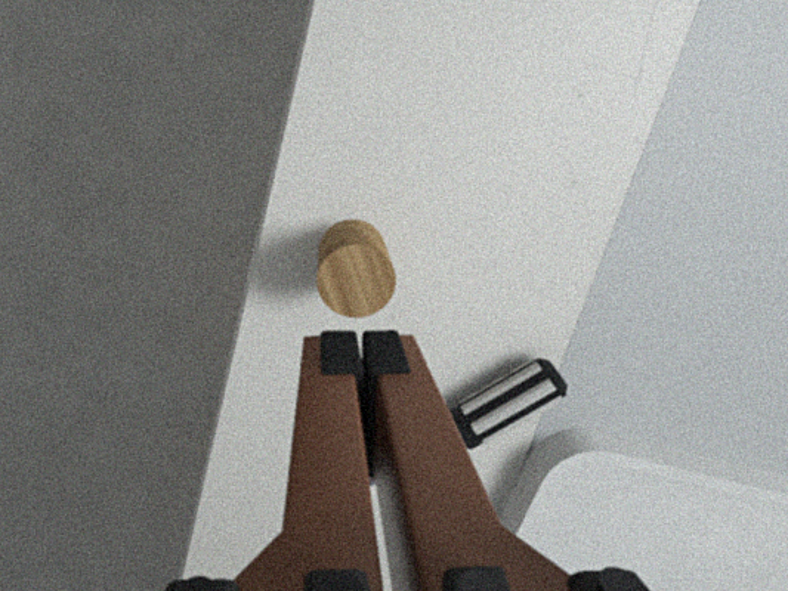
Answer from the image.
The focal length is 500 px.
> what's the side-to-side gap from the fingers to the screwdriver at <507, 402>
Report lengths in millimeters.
73 mm right
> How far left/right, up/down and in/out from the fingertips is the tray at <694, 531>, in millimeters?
180 mm right, 154 mm down, 92 mm forward
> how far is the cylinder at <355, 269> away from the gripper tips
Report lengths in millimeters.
70 mm
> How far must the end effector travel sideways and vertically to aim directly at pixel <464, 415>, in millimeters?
56 mm right, 78 mm down
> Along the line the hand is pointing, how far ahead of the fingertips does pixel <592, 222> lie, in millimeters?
101 mm
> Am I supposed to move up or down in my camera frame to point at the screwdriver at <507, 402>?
Down
